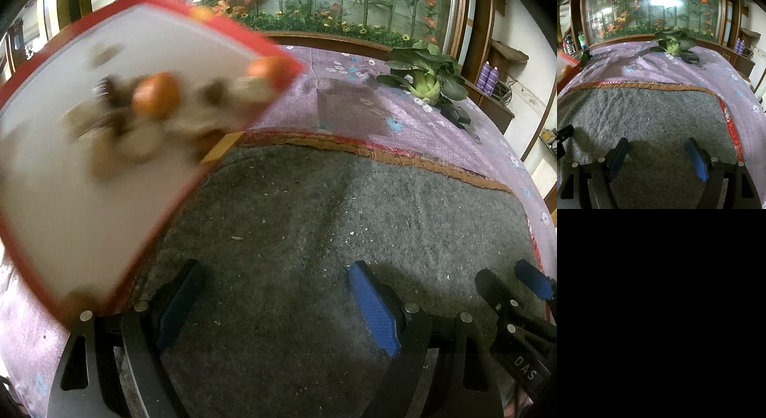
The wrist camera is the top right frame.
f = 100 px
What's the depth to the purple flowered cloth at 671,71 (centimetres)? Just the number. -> 24.3
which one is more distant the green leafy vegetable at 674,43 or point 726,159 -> green leafy vegetable at 674,43
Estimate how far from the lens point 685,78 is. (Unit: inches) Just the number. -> 8.7
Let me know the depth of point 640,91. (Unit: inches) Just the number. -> 7.0
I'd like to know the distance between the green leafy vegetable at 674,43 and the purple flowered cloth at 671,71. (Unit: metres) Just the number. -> 0.146
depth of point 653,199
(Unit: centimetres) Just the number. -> 6.7
